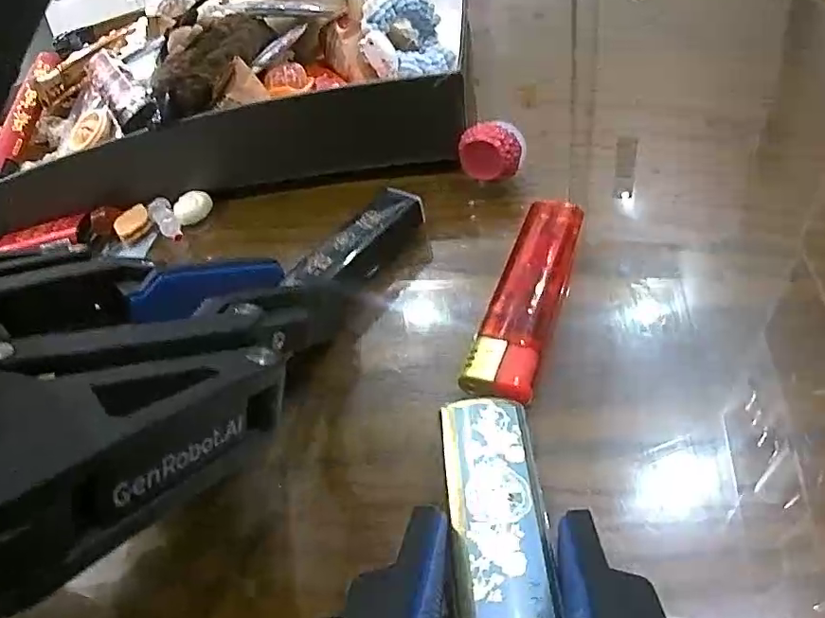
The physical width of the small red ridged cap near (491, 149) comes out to 2.5 cm.
